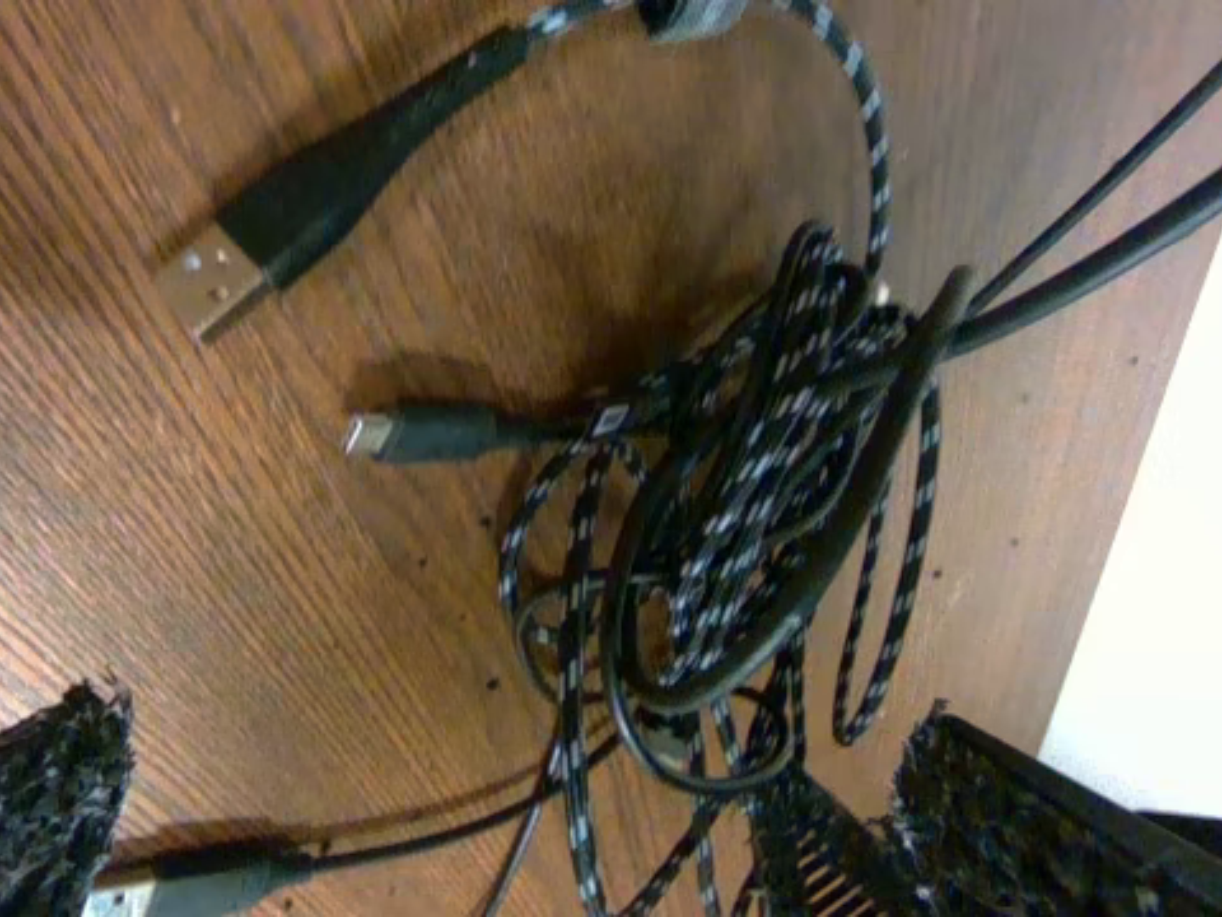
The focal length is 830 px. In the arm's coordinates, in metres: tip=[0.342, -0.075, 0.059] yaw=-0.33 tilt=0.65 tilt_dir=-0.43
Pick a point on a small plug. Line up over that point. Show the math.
Small plug: pixel (390, 439)
Where the gripper would land: (260, 472)
Gap right in the picture ≈ 0.025 m
Gap up in the picture ≈ 0.000 m
Picture right, in the arm's axes = (cos(yaw), sin(yaw)) = (cos(-0.33), sin(-0.33)) = (0.946, -0.324)
Picture up, in the arm's axes = (-sin(yaw), cos(yaw)) = (0.324, 0.946)
Move = gap right · picture right + gap up · picture up = 0.025 · (0.946, -0.324) + 0.000 · (0.324, 0.946) = (0.024, -0.008) m
New position = tip + move = (0.342, -0.075) + (0.024, -0.008) = (0.366, -0.083) m
Length of the move = √(0.024² + (-0.008)²) = 0.025 m
Already lined up (within 0.02 m)? 0.025 ≥ 0.02, so no
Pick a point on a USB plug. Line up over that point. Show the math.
USB plug: pixel (235, 268)
Where the gripper would land: (260, 472)
Gap right in the picture ≈ 0.001 m
Gap up in the picture ≈ 0.037 m
Picture right, in the arm's axes = (cos(yaw), sin(yaw)) = (cos(-0.33), sin(-0.33)) = (0.946, -0.324)
Picture up, in the arm's axes = (-sin(yaw), cos(yaw)) = (0.324, 0.946)
Move = gap right · picture right + gap up · picture up = 0.001 · (0.946, -0.324) + 0.037 · (0.324, 0.946) = (0.013, 0.035) m
New position = tip + move = (0.342, -0.075) + (0.013, 0.035) = (0.355, -0.040) m
Length of the move = √(0.013² + 0.035²) = 0.037 m
Already lined up (within 0.02 m)? 0.037 ≥ 0.02, so no
